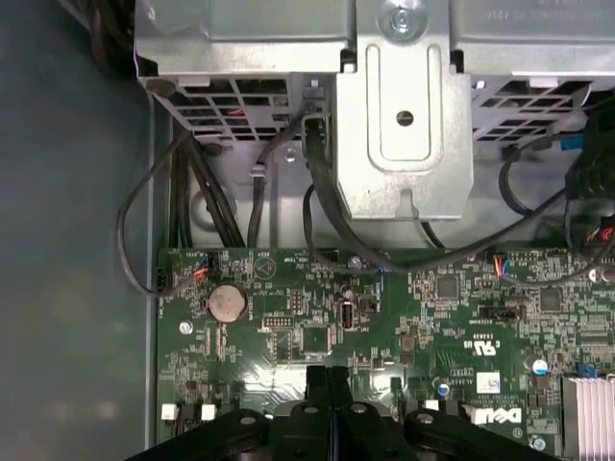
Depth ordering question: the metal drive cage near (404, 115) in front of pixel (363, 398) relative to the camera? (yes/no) yes
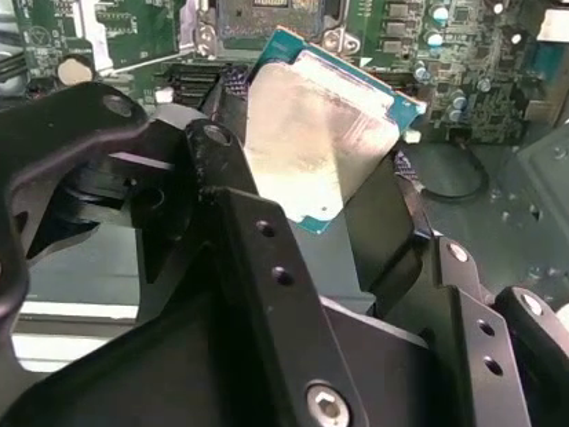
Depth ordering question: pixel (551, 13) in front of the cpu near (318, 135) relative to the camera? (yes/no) no
